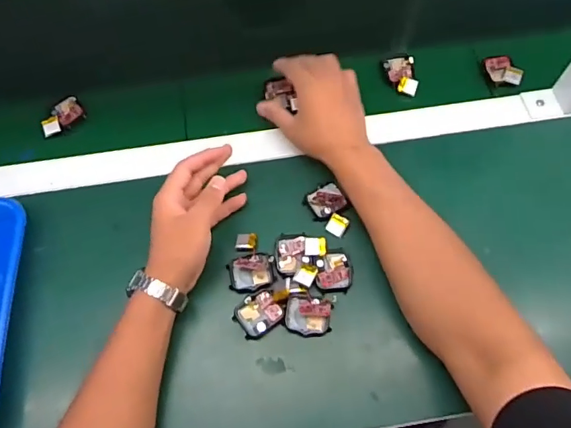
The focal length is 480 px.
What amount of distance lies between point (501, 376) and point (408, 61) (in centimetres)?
38.2

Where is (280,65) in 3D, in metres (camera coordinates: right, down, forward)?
(-0.006, -0.167, 0.541)

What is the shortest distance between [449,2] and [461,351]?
65.3 cm

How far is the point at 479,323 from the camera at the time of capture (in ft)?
1.30

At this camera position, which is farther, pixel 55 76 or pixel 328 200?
pixel 55 76

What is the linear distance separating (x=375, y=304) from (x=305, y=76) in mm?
248

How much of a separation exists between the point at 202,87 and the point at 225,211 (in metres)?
0.18

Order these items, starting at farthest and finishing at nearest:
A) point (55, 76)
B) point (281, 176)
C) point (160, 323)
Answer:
point (55, 76)
point (281, 176)
point (160, 323)

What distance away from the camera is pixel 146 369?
1.407 ft

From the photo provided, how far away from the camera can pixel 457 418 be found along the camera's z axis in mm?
428

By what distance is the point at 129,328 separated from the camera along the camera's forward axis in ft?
1.40

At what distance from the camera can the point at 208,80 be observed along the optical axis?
59.9 cm

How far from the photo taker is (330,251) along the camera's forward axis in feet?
1.65

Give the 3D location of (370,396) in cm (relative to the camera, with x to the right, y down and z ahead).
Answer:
(7.9, 17.0, 45.0)

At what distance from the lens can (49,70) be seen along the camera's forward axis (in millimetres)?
661

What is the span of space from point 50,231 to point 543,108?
575mm

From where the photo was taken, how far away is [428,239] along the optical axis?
42.9 cm

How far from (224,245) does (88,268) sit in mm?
153

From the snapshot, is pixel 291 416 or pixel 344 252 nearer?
pixel 291 416

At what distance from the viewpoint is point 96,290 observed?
0.53 metres

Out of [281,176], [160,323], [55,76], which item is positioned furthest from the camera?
[55,76]

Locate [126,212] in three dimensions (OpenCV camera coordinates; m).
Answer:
(-0.179, -0.002, 0.544)
